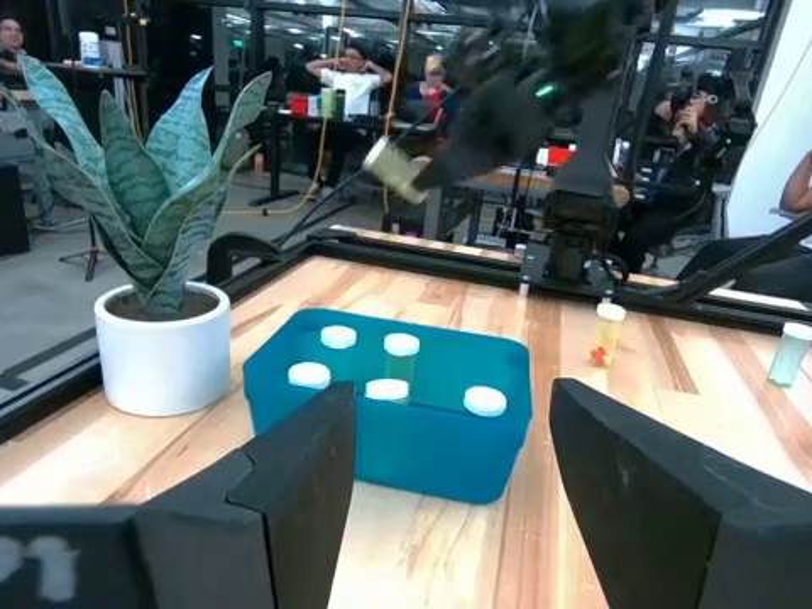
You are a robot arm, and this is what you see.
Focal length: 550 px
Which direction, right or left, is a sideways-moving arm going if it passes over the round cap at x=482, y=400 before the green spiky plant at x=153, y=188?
left
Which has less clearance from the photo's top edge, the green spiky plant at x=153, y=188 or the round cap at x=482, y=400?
the green spiky plant
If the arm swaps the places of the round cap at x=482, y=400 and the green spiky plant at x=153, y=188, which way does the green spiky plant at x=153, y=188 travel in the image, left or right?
right
